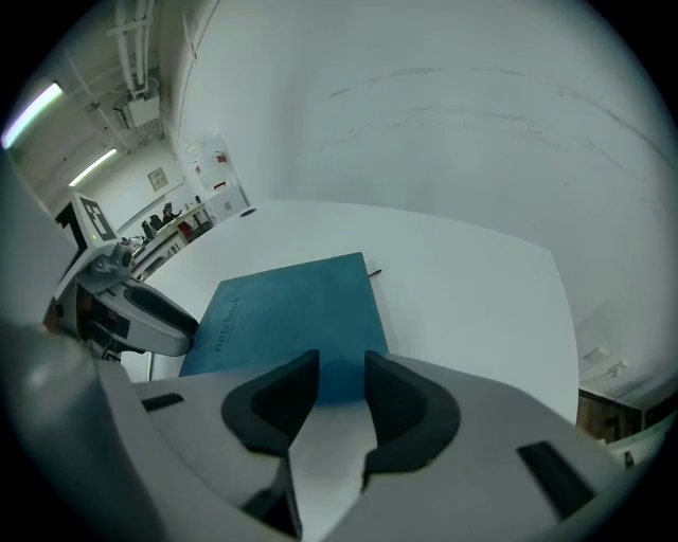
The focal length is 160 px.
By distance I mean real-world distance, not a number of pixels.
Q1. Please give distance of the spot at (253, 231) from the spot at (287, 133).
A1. about 54.4 centimetres

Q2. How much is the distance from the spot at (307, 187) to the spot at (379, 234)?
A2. about 59.7 centimetres

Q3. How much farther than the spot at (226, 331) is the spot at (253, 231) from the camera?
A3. about 22.9 centimetres

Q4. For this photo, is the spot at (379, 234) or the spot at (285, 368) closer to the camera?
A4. the spot at (285, 368)

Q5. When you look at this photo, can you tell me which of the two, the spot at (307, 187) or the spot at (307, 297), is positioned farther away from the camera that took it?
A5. the spot at (307, 187)

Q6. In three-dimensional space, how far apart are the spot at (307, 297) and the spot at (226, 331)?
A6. about 9.6 centimetres

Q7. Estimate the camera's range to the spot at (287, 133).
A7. about 56.0 centimetres

